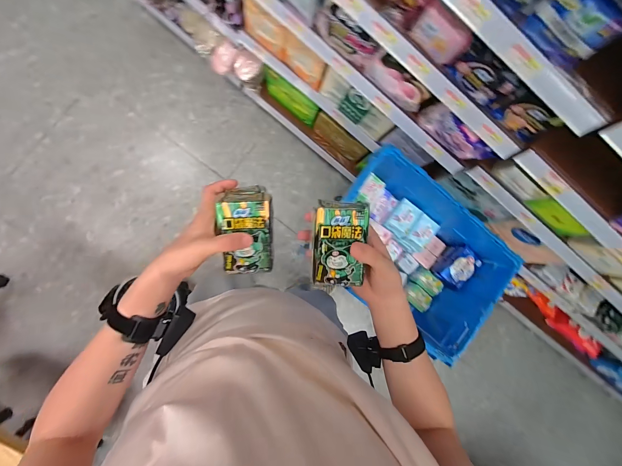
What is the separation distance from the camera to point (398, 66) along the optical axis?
2.296 ft

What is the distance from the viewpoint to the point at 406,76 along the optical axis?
706 millimetres

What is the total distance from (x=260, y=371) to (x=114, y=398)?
0.220m

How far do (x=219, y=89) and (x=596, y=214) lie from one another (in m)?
1.556

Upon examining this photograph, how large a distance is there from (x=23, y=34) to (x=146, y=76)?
1.912ft

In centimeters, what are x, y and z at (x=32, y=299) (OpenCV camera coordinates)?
(-141.1, 33.6, 140.0)

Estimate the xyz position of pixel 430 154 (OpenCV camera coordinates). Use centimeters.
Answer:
(38.8, -25.6, 90.0)

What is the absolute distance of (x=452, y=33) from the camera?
1.810ft

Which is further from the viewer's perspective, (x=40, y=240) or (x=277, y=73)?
(x=40, y=240)

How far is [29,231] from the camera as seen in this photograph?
136.0 centimetres

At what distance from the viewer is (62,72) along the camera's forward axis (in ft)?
4.435

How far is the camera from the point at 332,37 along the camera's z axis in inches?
30.08

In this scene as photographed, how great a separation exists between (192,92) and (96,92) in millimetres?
457

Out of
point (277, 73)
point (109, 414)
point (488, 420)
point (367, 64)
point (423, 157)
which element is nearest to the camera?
point (109, 414)

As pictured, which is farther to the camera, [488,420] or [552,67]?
[488,420]

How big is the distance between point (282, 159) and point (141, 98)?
0.777m

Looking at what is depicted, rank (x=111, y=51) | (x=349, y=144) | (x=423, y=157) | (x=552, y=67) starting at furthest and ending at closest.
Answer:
(x=111, y=51) > (x=349, y=144) > (x=423, y=157) > (x=552, y=67)

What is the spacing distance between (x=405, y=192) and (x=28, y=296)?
6.128 feet

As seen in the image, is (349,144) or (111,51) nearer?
(349,144)

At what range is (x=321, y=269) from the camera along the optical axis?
0.352 metres

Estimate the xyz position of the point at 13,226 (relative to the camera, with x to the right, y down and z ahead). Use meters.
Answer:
(-1.438, -0.033, 1.338)

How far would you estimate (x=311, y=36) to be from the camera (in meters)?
0.818

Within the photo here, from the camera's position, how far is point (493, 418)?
1.586m
